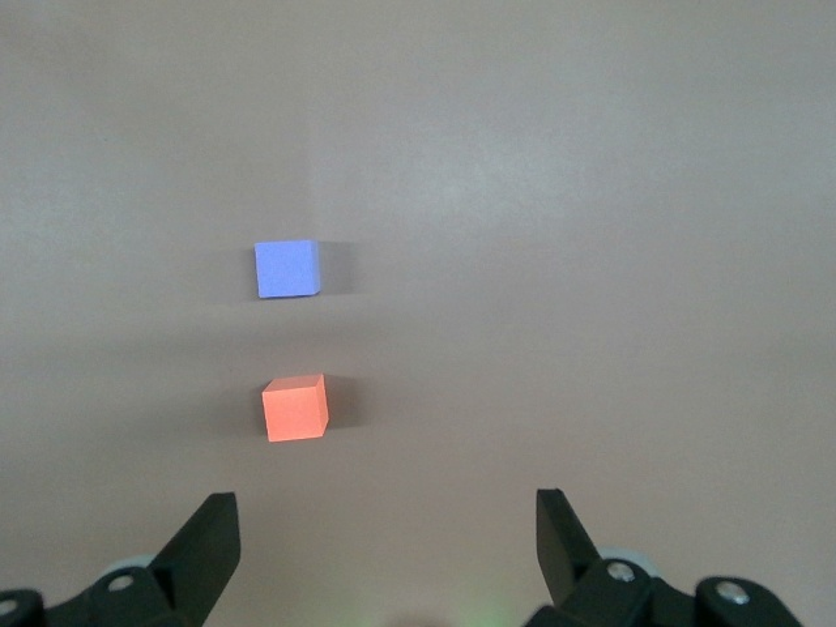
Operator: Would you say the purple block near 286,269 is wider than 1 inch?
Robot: Yes.
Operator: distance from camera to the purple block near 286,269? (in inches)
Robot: 21.9 inches.
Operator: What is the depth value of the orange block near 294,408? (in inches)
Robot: 22.8 inches.
